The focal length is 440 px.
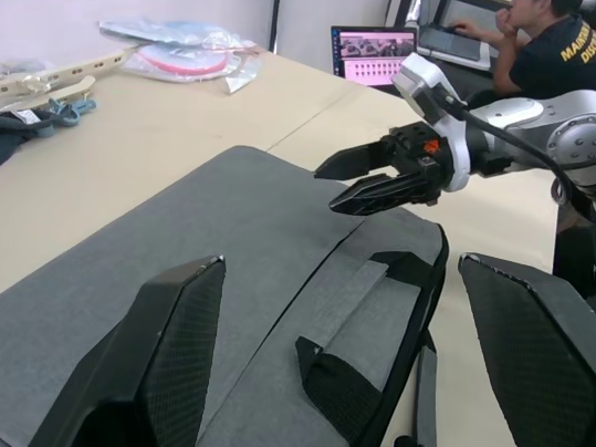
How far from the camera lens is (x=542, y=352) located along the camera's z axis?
0.214ft

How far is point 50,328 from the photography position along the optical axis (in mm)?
302

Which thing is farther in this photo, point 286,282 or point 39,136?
point 39,136

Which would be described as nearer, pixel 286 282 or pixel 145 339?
pixel 145 339

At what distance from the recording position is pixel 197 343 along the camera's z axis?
79 millimetres

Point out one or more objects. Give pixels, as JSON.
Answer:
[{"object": "person", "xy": [544, 34]}]

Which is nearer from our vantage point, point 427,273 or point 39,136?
point 427,273

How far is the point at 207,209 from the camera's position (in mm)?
426

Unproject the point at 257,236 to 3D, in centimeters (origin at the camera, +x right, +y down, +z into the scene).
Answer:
(-3.8, 1.2, 39.8)

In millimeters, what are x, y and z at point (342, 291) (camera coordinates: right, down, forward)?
(35, 55, 349)

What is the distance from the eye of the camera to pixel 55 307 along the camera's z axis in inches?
12.47

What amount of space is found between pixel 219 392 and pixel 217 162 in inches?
11.17

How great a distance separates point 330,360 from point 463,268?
212mm

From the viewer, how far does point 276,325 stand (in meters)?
0.319

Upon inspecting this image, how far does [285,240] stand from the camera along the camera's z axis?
1.294 feet

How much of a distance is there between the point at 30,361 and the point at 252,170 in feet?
0.919

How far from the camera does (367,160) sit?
1.301 ft

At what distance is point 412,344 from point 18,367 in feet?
0.879
